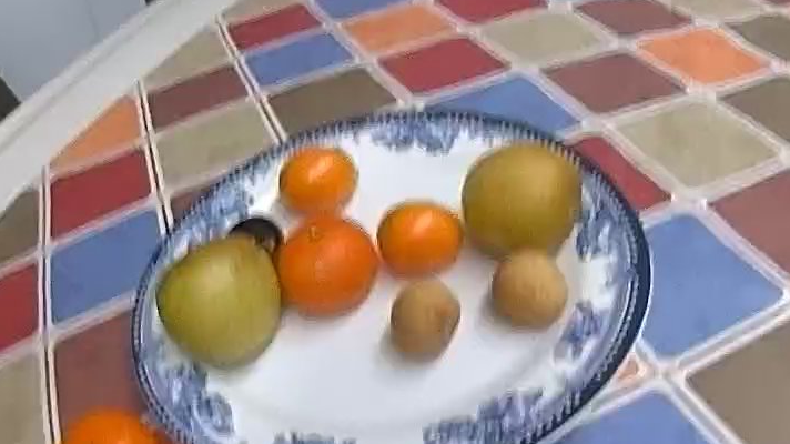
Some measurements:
**Find the distance between the blue-and-white plate and the camera.
[a] 13 centimetres [b] 24 centimetres**
b

**Width across the small brown fruit at <528, 289>, please.
[a] 3 centimetres [b] 1 centimetre [c] 6 centimetres [d] 12 centimetres**
a

